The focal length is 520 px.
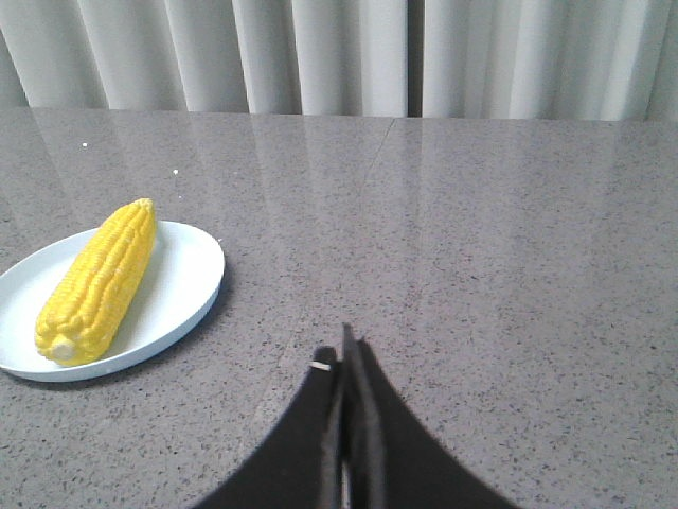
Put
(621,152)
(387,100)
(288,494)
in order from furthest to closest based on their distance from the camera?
(387,100) → (621,152) → (288,494)

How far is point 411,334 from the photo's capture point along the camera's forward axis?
365mm

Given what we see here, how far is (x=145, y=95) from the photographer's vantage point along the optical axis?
840 millimetres

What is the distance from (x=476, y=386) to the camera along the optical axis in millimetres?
323

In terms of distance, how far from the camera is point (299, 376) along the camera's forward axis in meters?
0.34

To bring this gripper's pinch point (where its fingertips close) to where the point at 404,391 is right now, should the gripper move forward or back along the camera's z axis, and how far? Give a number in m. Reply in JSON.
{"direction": "forward", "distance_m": 0.207}

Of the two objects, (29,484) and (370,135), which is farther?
(370,135)

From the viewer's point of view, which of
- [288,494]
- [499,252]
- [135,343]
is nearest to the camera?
[288,494]

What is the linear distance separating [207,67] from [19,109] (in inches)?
13.97

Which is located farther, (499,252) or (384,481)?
(499,252)

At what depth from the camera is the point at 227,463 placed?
290mm

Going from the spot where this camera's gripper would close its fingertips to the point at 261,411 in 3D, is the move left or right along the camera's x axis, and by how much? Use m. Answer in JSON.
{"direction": "left", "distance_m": 0.048}

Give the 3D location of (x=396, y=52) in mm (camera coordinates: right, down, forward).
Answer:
(81, -252, 697)

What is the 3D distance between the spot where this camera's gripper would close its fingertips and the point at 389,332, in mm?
256

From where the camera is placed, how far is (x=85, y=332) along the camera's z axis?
33.9cm

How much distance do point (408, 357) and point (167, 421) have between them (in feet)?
0.51

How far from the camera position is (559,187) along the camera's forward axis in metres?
0.53

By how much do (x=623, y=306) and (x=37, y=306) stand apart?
0.44 metres

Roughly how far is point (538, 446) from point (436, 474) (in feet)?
0.83

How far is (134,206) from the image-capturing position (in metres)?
0.46

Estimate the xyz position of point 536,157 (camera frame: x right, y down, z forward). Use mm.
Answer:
(226, -95, 591)

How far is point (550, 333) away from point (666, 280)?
11.4 cm

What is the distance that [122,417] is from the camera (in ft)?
1.06

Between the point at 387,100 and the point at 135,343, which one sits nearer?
the point at 135,343

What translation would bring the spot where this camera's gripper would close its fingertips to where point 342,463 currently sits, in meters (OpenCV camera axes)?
(-0.002, 0.005, -0.028)

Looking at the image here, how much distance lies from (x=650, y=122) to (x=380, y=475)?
721 mm

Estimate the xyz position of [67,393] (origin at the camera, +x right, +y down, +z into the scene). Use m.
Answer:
(-0.174, 0.098, 0.341)
